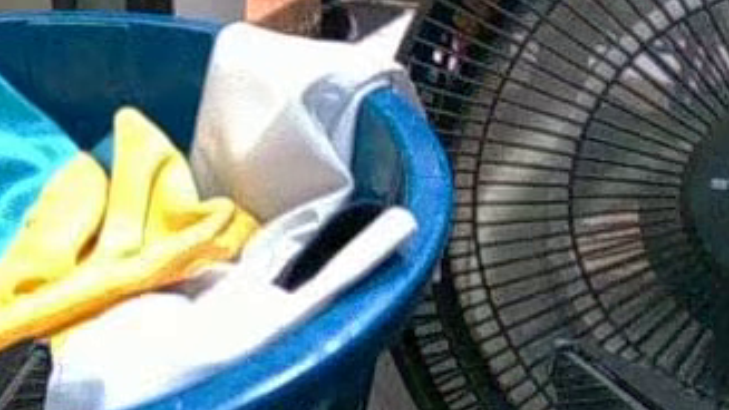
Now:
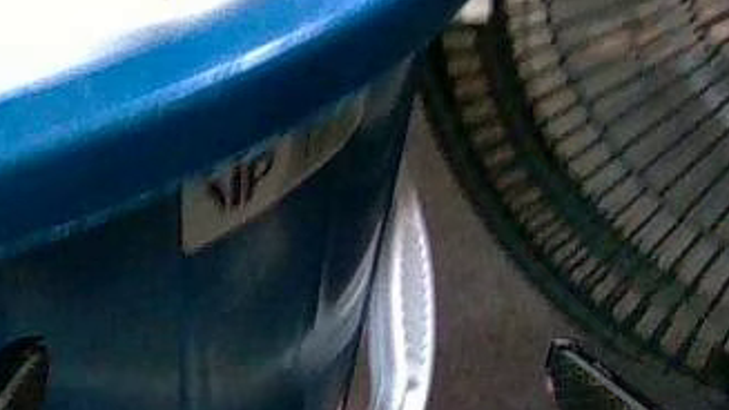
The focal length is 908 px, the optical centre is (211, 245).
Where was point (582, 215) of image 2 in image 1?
out of view
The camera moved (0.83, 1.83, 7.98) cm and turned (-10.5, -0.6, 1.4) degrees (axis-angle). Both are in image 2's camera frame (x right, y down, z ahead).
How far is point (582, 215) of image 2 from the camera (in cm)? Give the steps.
In image 1: out of view, so can't triangulate
Depth by eye ≈ 32.8 cm
